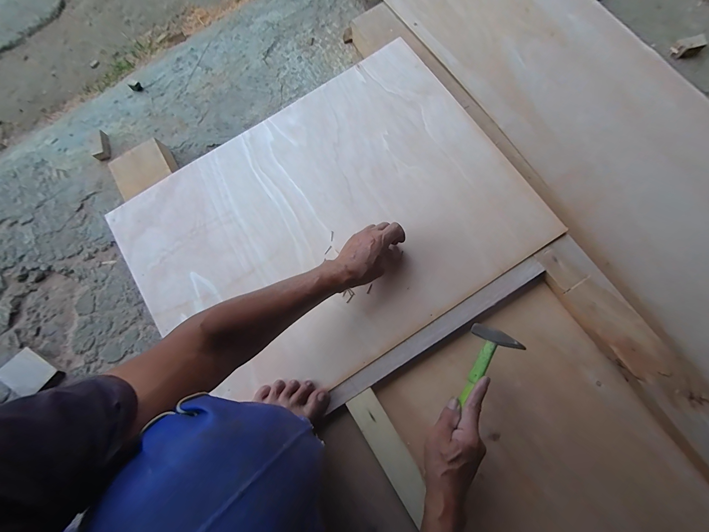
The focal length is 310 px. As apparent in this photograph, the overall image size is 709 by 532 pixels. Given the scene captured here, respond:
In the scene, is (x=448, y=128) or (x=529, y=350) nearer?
(x=529, y=350)

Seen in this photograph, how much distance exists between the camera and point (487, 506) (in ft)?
1.63

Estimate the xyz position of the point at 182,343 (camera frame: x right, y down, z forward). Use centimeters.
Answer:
(-17.7, 8.0, 31.6)

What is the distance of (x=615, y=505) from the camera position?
0.49 meters

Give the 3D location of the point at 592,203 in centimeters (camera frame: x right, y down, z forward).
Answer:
(51.4, -13.5, 66.0)

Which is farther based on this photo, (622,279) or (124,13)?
(124,13)

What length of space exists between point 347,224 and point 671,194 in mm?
691

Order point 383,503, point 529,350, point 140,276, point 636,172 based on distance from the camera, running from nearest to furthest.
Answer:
point 383,503, point 529,350, point 140,276, point 636,172

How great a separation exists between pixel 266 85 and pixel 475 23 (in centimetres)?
53.4

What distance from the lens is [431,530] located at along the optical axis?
36.2 cm

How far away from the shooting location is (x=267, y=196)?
0.61m

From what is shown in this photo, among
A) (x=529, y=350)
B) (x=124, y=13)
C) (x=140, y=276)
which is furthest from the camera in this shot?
(x=124, y=13)

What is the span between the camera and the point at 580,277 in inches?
21.30

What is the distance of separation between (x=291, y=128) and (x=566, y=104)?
2.003 ft

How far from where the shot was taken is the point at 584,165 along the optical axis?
26.29 inches

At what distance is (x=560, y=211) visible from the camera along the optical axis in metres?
0.61

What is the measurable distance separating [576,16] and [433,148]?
0.57 m

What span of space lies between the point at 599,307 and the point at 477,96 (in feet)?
1.62

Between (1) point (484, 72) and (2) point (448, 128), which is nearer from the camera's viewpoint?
(2) point (448, 128)

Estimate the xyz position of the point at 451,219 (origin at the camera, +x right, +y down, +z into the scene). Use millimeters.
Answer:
(185, -89, 583)

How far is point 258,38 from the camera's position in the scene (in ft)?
2.71

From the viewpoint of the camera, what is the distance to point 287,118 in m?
0.65

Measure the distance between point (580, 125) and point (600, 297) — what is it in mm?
392
